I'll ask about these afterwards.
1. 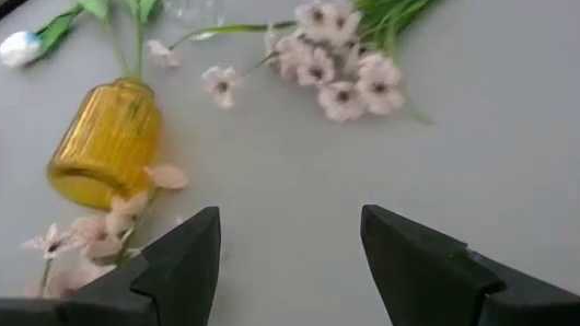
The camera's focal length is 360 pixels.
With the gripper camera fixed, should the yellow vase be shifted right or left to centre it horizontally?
right

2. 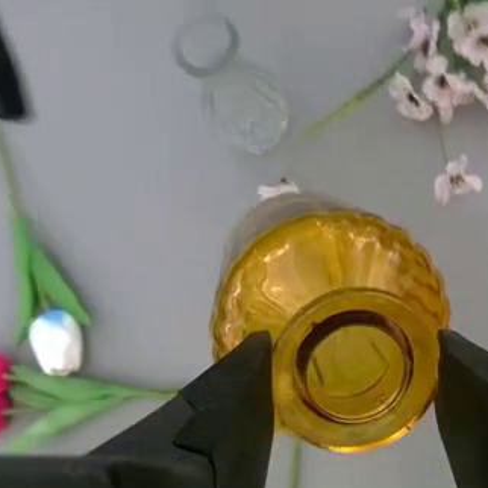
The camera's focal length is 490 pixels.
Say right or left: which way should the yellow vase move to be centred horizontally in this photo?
left

